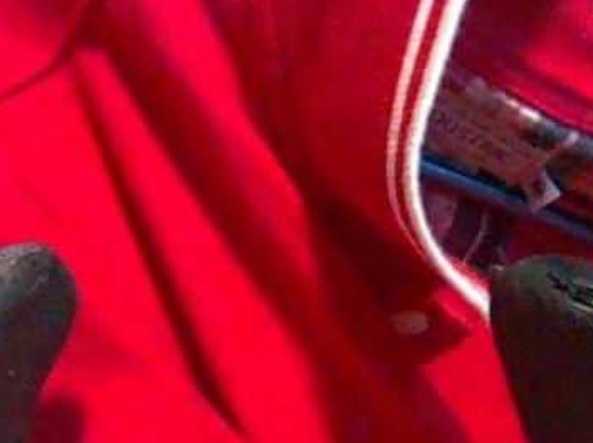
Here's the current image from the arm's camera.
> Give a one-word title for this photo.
Clothing
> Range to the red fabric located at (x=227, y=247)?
152 mm
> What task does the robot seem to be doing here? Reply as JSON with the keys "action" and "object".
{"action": "handling", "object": "garment"}
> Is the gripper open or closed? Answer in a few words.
It is open.
